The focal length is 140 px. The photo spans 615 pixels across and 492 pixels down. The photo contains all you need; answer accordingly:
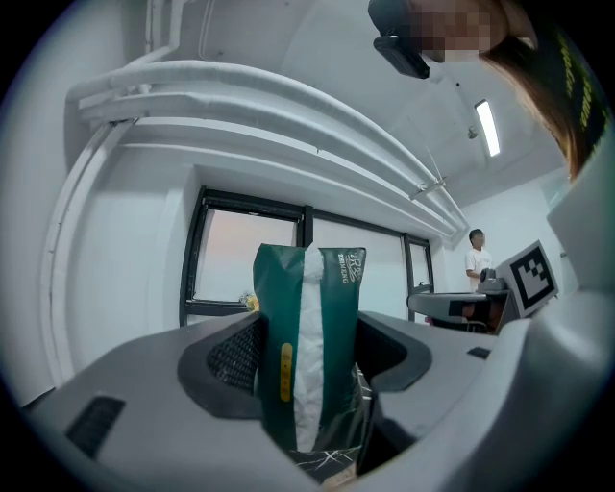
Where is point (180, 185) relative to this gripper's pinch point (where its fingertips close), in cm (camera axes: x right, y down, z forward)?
(-74.2, -38.4, 53.6)

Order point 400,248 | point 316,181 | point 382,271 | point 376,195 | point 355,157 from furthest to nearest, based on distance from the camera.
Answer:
point 400,248
point 382,271
point 376,195
point 316,181
point 355,157

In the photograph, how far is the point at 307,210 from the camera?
1.273 meters

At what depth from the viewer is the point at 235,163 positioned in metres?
0.835

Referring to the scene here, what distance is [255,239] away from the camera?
108.2 cm

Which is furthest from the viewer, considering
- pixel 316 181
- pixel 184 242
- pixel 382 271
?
pixel 382 271

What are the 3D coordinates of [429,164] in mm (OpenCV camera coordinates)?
(2444, -1563, 2163)

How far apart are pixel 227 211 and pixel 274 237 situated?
42.7 cm

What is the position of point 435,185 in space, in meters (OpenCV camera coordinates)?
(1.279, -0.565, 1.094)

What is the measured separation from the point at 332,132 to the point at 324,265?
1.029 meters

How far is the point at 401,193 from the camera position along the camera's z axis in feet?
4.546

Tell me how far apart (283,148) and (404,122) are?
1964mm

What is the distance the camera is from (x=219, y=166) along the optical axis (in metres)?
0.777

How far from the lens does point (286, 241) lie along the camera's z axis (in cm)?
118.9

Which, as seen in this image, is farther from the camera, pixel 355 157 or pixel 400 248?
pixel 400 248

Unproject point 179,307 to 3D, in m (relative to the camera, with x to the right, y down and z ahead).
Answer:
(-0.815, 0.412, 0.699)

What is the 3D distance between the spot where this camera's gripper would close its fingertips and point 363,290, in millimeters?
1516

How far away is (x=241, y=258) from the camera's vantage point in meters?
1.013

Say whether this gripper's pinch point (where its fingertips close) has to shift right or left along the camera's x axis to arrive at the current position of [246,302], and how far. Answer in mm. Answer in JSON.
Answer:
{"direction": "left", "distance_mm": 324}

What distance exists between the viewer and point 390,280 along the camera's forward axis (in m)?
1.644

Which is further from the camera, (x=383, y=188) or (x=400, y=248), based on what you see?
(x=400, y=248)

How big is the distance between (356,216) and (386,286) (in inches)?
36.85

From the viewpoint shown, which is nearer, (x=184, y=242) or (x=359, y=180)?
(x=184, y=242)

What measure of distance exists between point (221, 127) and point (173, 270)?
3.075 ft

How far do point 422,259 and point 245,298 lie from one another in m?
2.749

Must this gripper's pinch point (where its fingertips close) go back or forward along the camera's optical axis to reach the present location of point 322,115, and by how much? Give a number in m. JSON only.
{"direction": "forward", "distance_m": 0.586}

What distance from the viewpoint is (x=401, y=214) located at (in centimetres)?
158.2
